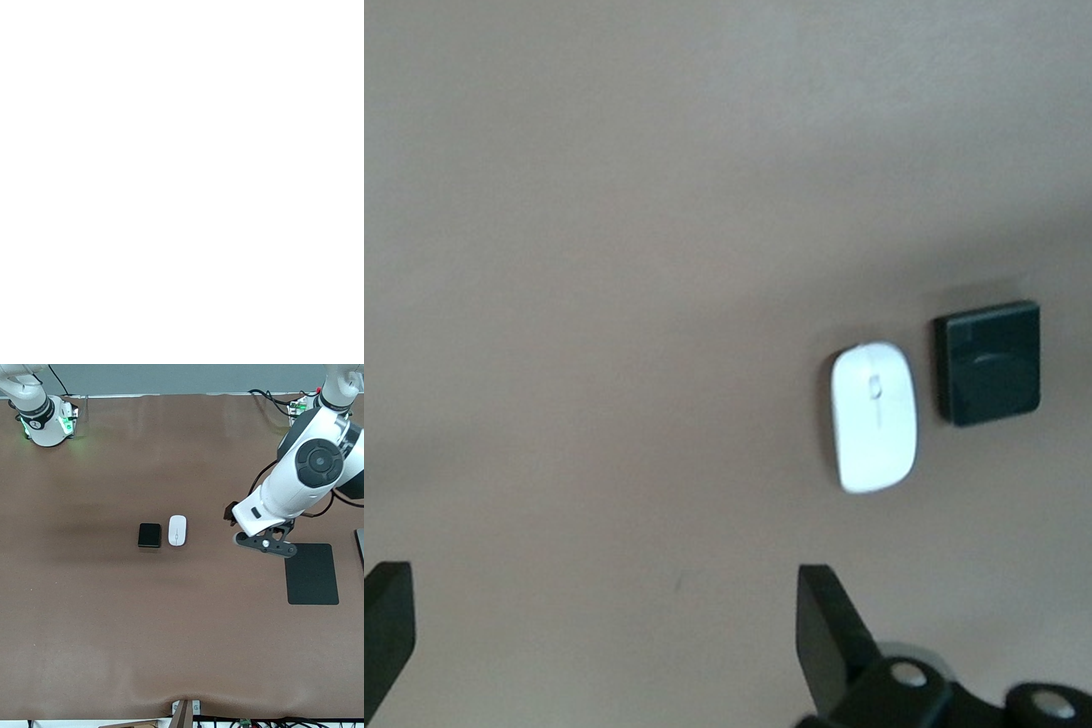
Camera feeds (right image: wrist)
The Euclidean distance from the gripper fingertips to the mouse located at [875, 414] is 34.1 cm.
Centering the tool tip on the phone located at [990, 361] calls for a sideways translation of 25.8 cm to the right.
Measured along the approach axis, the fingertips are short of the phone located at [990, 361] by 30.8 cm.
